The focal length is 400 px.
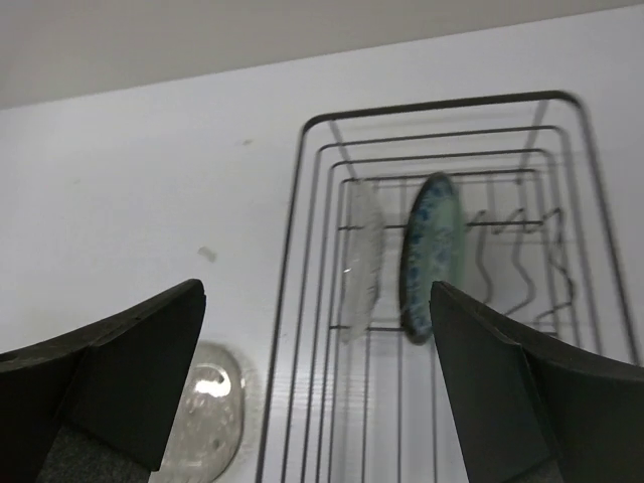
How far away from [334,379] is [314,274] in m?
0.12

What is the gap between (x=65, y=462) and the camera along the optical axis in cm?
7.4

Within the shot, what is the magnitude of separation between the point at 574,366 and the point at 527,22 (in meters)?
0.58

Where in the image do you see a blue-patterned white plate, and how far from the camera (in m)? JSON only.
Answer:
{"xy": [432, 252], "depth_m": 0.353}

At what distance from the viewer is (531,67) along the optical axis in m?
0.48

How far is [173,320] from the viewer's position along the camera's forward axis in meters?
0.12

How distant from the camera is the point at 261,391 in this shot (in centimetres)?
40.9

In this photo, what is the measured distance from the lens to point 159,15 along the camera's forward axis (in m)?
0.54

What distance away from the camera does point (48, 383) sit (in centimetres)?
6.8

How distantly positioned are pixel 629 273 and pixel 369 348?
254 mm

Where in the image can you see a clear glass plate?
(360,257)

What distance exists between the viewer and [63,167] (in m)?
0.63

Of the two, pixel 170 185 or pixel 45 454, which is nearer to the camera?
pixel 45 454

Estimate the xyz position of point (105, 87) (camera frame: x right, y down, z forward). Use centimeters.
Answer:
(-39.0, -26.2, 67.5)

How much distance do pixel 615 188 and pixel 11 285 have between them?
773 mm

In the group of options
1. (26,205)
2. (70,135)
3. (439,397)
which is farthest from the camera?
(70,135)

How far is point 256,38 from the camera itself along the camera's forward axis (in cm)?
56.6

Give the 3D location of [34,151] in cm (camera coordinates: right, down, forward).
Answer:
(-50.6, -14.9, 66.7)

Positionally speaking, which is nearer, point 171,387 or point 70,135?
point 171,387
